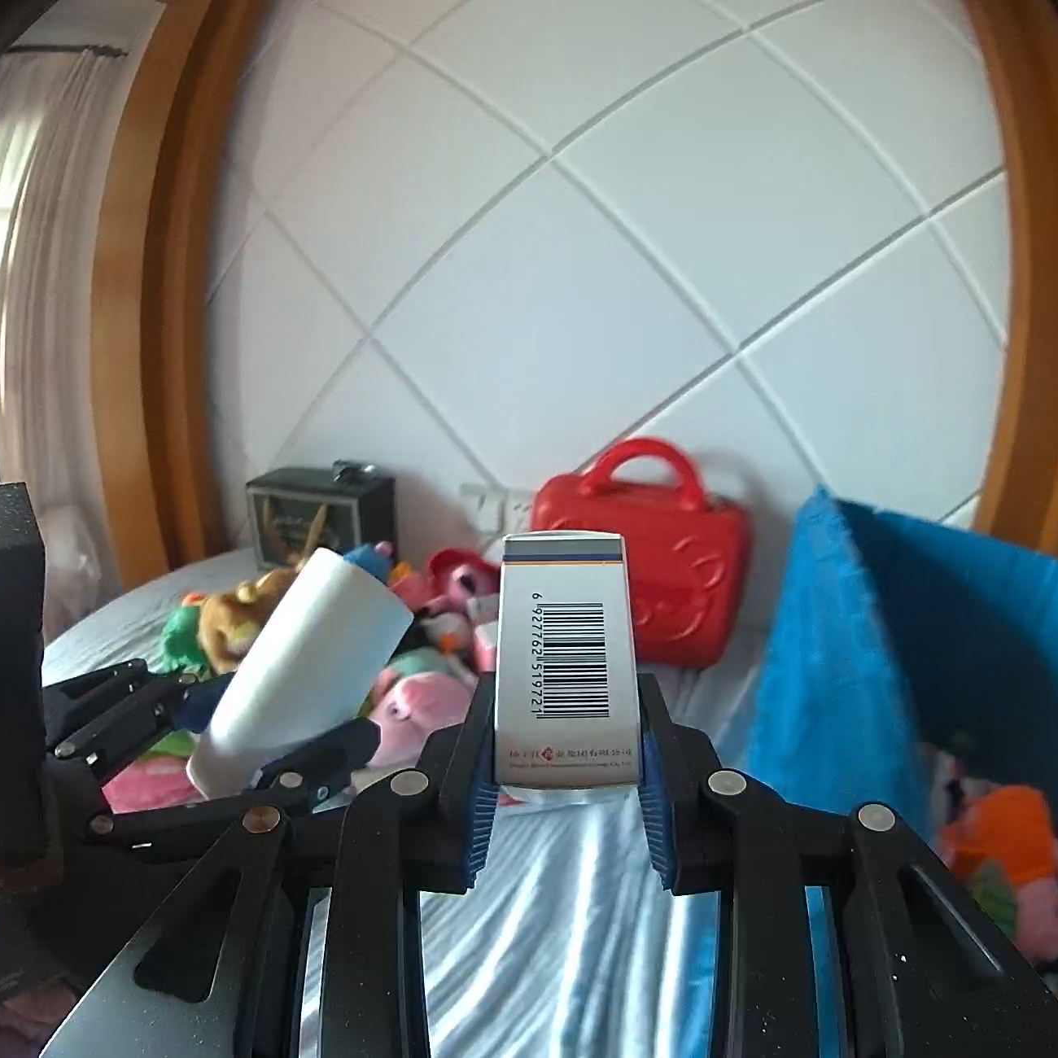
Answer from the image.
### What's the depth to the blue plastic crate?
The depth of the blue plastic crate is 18.2 inches.

### Can the hand, opened 0.8 inches, get around the white barcoded medicine carton?
No

### dist the white barcoded medicine carton at (562,652) to the grey-striped bed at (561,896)?
The Euclidean distance from the white barcoded medicine carton to the grey-striped bed measures 13.8 inches.

